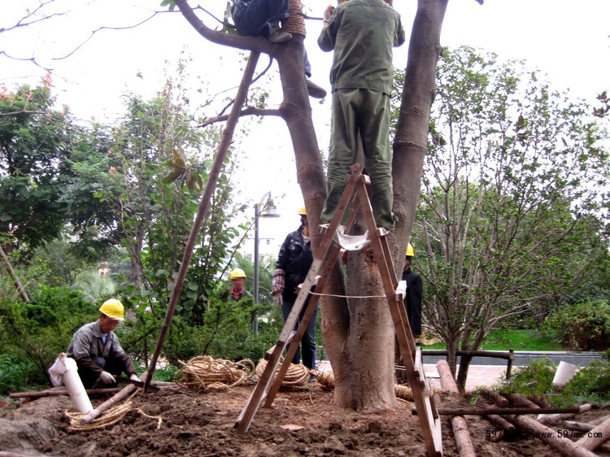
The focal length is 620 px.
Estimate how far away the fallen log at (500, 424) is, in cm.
419.9
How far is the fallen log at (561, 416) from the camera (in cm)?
424.6
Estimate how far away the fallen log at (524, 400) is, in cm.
466.8
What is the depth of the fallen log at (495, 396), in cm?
537.5
